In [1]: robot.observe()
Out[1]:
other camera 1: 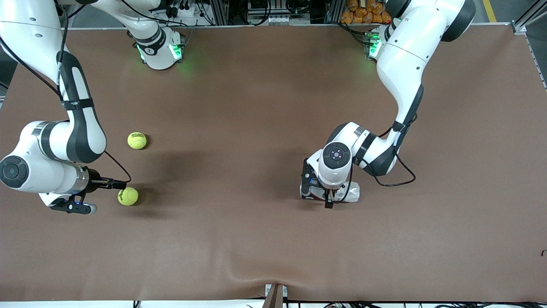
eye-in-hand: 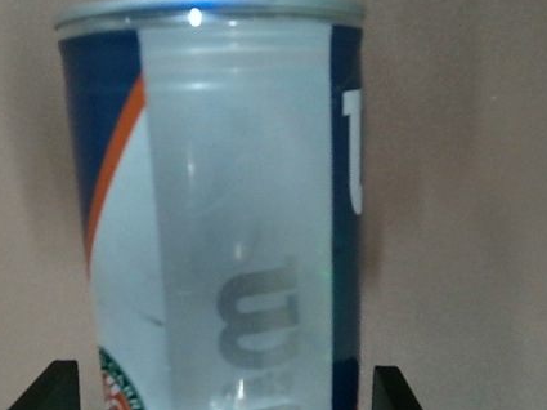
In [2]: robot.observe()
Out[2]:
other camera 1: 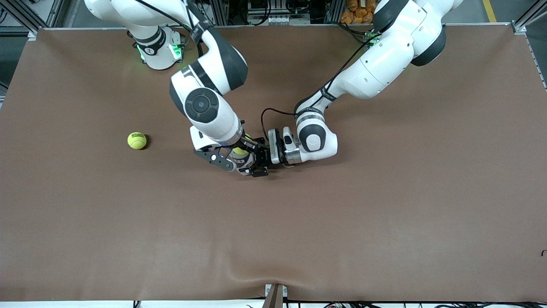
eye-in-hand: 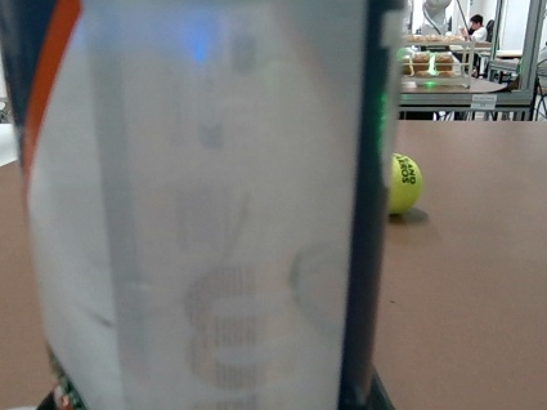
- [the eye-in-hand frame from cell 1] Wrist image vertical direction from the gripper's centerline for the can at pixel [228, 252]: Up.
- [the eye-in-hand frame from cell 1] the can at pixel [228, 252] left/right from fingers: Right 0.4cm.
